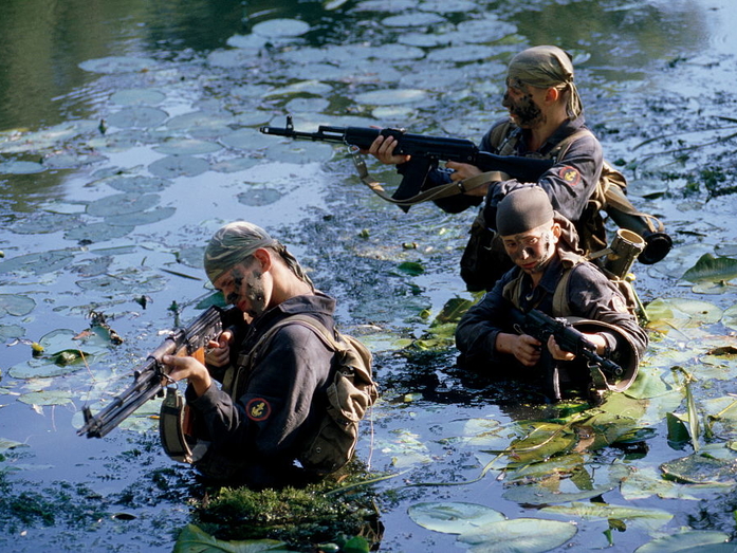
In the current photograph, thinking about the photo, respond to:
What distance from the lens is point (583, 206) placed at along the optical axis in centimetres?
1055

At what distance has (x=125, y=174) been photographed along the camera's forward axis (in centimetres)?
1630

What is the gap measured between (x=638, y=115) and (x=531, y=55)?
7.21 m

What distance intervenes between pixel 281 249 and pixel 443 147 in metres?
3.29

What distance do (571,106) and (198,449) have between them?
12.5 ft

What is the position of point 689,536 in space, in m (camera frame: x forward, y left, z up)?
(7.23, -1.13, -0.91)

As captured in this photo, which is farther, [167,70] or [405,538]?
[167,70]

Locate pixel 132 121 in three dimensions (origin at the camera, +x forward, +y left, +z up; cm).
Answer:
(1811, 207, 136)

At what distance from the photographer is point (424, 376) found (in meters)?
10.4

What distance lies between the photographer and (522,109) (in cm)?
1086

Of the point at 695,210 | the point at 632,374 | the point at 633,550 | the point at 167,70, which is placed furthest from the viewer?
the point at 167,70

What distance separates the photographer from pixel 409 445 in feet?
29.5

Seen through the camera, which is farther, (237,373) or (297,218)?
(297,218)

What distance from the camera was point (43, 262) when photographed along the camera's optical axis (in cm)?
1347

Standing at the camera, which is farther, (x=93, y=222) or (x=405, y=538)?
(x=93, y=222)

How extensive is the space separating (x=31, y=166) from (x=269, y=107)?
2.71 metres

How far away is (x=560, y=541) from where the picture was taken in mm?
7314

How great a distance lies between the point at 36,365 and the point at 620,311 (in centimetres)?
335

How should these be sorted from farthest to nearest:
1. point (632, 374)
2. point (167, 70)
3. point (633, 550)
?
point (167, 70) → point (632, 374) → point (633, 550)

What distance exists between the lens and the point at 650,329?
35.8 feet

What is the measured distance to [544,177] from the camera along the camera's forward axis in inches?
408

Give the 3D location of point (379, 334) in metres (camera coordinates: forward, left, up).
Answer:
(11.39, -0.06, -0.32)

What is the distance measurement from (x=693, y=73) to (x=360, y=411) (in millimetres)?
11895
